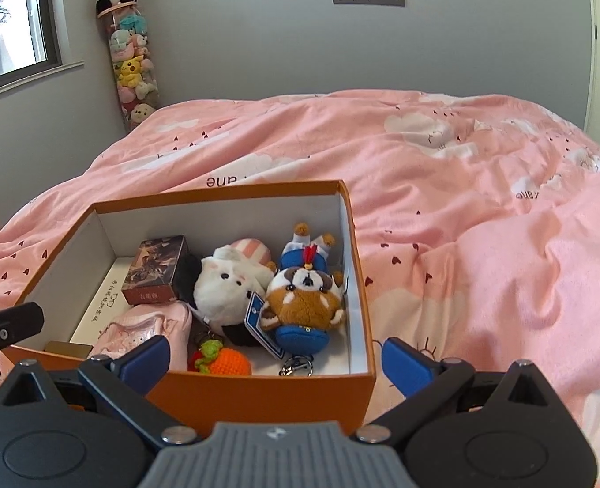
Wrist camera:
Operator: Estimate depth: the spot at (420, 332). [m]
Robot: About 0.292 m.
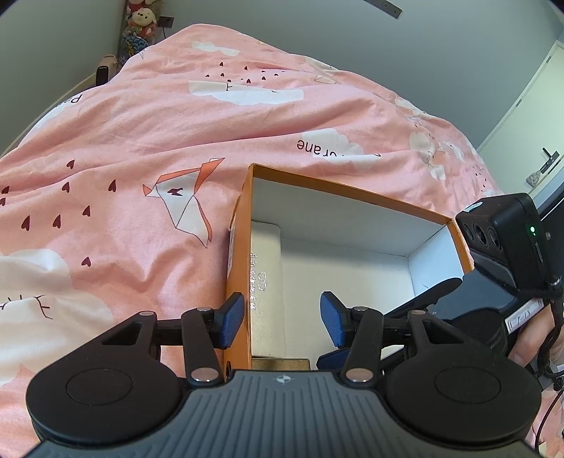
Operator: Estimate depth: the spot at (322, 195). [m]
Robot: About 0.280 m.
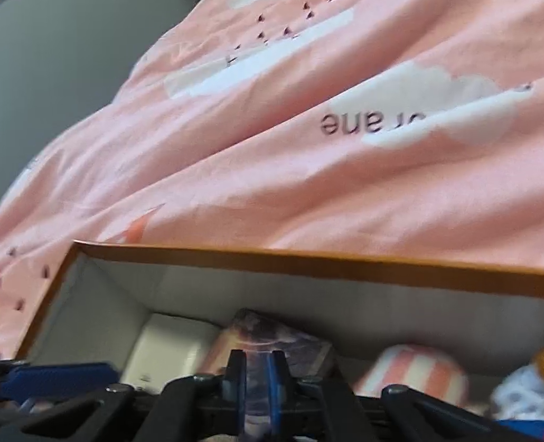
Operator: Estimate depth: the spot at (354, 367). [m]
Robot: About 0.210 m.
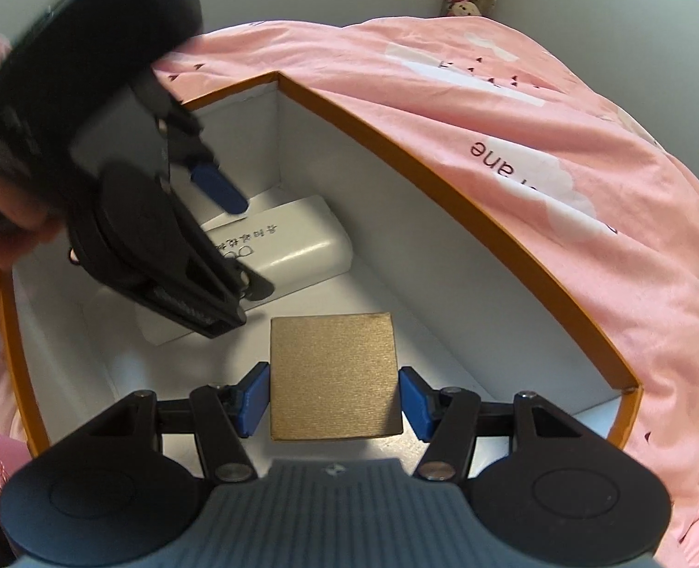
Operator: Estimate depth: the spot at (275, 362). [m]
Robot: About 0.140 m.
